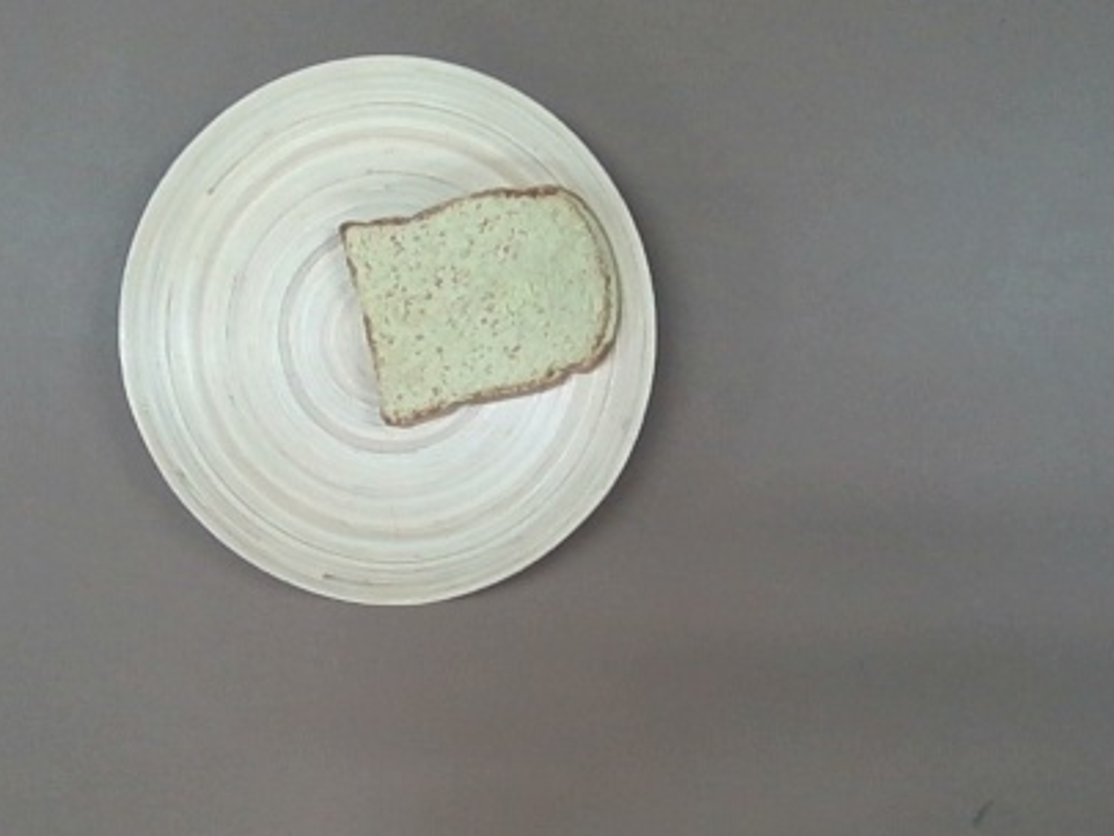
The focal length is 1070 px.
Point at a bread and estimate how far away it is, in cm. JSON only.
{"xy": [488, 301], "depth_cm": 59.5}
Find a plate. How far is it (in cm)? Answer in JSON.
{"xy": [243, 350], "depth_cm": 62.5}
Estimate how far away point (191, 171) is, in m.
0.590
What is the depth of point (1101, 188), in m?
0.607
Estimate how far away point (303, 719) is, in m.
0.679
